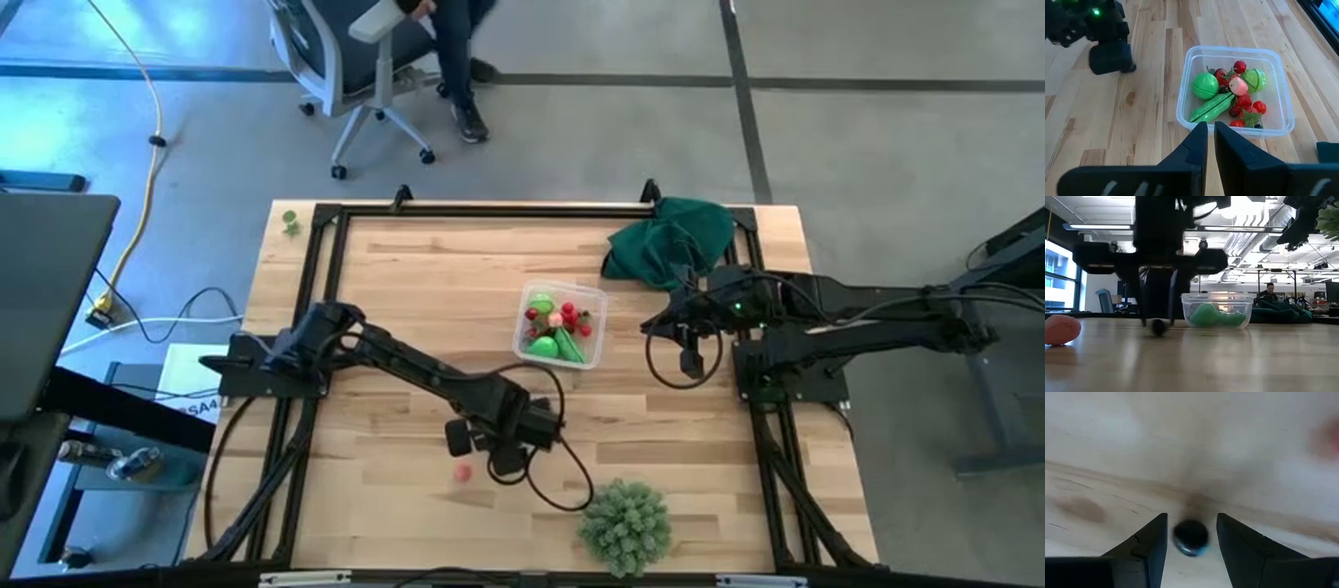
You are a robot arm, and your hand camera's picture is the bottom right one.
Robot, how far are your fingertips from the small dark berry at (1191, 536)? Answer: Approximately 0.013 metres
